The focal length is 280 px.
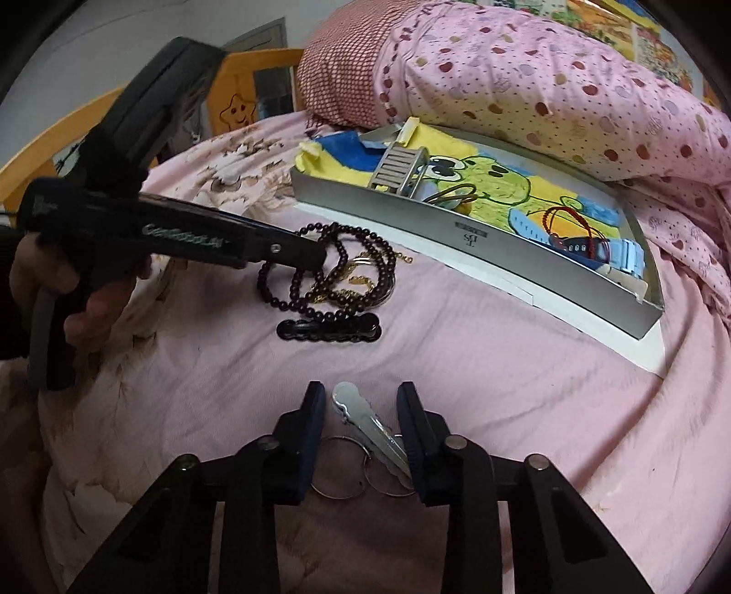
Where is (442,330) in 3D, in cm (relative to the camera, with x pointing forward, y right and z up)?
(14.6, 4.4, -0.6)

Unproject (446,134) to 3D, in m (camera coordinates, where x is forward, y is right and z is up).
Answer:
(0.331, 0.125, 0.268)

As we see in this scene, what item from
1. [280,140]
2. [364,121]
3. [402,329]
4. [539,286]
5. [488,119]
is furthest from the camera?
[364,121]

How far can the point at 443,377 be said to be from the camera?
0.421 ft

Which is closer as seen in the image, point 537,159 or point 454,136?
point 537,159

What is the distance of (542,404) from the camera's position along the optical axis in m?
0.112

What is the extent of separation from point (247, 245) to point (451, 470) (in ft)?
0.389

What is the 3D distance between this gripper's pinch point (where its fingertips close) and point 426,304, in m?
0.066

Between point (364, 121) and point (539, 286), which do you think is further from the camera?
point (364, 121)

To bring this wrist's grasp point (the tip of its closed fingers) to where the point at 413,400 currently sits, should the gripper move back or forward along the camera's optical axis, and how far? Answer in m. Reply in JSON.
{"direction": "back", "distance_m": 0.028}

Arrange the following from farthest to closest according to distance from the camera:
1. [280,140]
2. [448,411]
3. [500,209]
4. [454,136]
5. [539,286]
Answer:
[280,140], [454,136], [500,209], [539,286], [448,411]

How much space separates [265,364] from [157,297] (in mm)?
117

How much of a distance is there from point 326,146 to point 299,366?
252 millimetres

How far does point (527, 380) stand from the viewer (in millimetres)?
121

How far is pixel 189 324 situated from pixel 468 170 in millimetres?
340

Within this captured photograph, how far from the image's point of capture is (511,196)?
0.830 ft

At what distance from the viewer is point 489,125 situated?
0.929 feet

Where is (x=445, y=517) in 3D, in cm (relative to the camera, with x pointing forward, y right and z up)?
(8.6, 3.3, -7.8)

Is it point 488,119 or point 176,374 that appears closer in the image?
point 176,374

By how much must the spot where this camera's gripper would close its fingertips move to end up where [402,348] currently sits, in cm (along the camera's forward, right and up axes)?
(1.2, 2.0, 2.1)

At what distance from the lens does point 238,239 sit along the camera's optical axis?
0.110 m

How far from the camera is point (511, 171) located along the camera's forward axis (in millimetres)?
297

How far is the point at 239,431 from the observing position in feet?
0.371

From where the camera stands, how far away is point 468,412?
11.5cm

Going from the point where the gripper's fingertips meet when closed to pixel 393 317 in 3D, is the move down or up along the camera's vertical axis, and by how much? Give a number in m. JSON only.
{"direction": "up", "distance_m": 0.037}

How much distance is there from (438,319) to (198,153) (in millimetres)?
457

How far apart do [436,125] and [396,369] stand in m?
0.379
